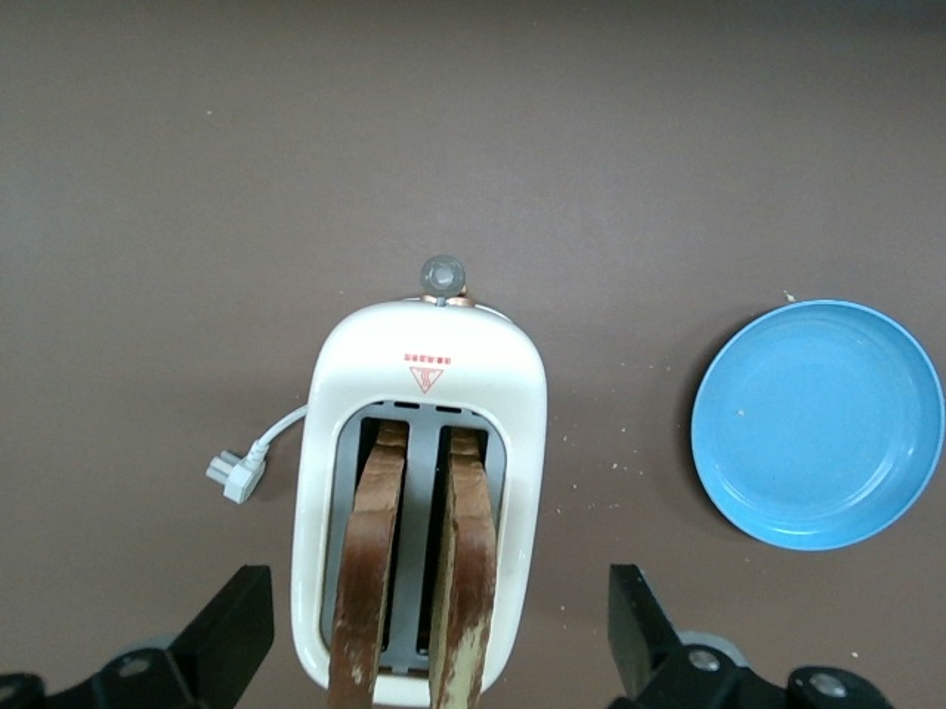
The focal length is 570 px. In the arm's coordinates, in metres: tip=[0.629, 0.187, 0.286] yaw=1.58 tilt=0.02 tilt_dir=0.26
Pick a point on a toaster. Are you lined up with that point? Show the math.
Toaster: at (422, 488)
Spot straight below the gripper: (457, 448)
Error right in the image ≈ -0.019 m
Error up in the image ≈ -0.020 m
Image right, in the arm's axes = (cos(yaw), sin(yaw)) = (cos(1.58), sin(1.58)) = (-0.009, 1.000)
Image up, in the arm's axes = (-sin(yaw), cos(yaw)) = (-1.000, -0.009)
Move = error right * image right + error up * image up = -0.019 * (-0.009, 1.000) + (-0.020) * (-1.000, -0.009) = (0.020, -0.019) m
Target = tip + move = (0.629, 0.187) + (0.020, -0.019) = (0.649, 0.168) m
Length of the move = sqrt(0.020^2 + (-0.019)^2) = 0.028 m
Lined up (within 0.02 m)? 0.028 >= 0.02, so no
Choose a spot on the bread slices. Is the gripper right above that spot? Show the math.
Bread slices: at (467, 573)
Spot straight below the gripper: (457, 448)
Error right in the image ≈ 0.006 m
Error up in the image ≈ -0.024 m
Image right, in the arm's axes = (cos(yaw), sin(yaw)) = (cos(1.58), sin(1.58)) = (-0.009, 1.000)
Image up, in the arm's axes = (-sin(yaw), cos(yaw)) = (-1.000, -0.009)
Move = error right * image right + error up * image up = 0.006 * (-0.009, 1.000) + (-0.024) * (-1.000, -0.009) = (0.024, 0.006) m
Target = tip + move = (0.629, 0.187) + (0.024, 0.006) = (0.653, 0.193) m
Length of the move = sqrt(0.024^2 + 0.006^2) = 0.025 m
Lined up (within 0.02 m)? 0.025 >= 0.02, so no
